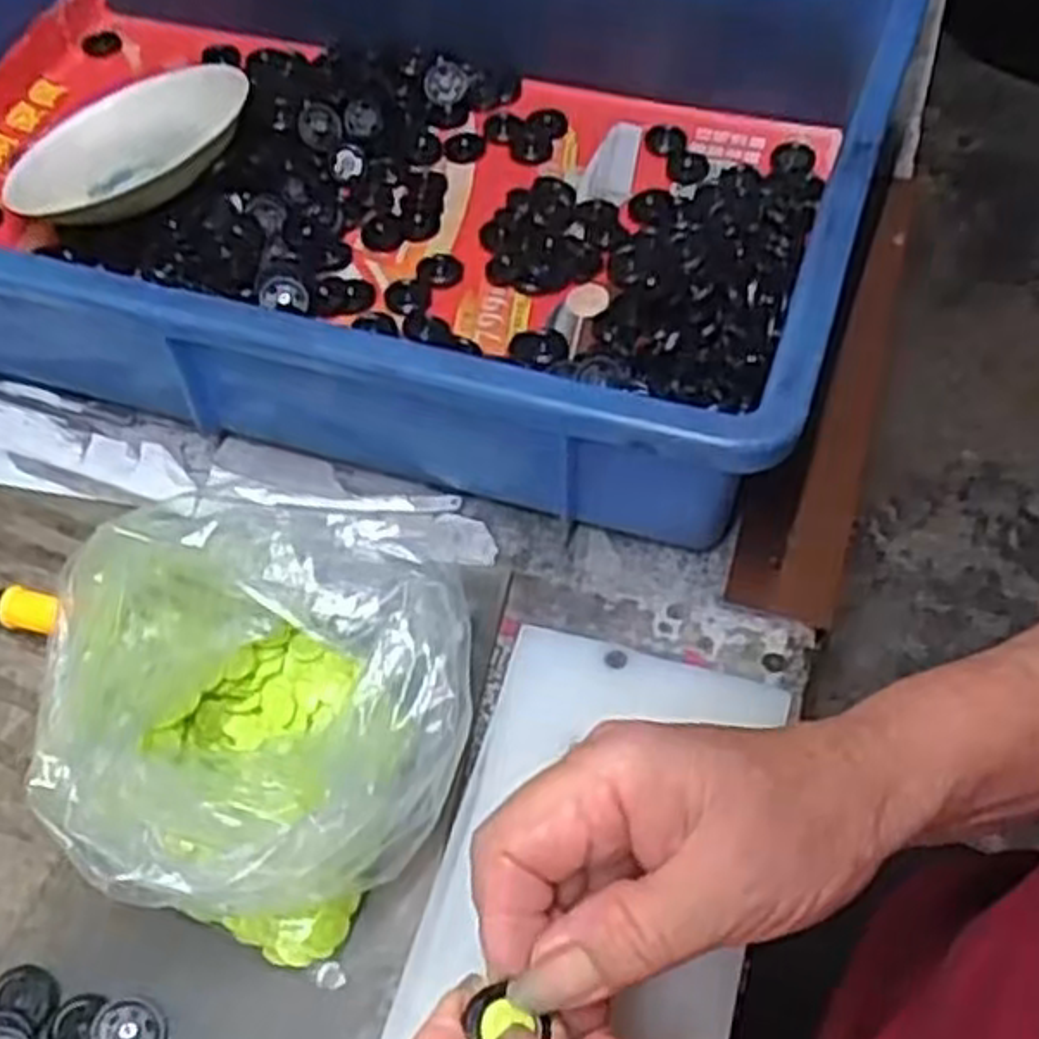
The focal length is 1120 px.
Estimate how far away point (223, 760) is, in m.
0.312
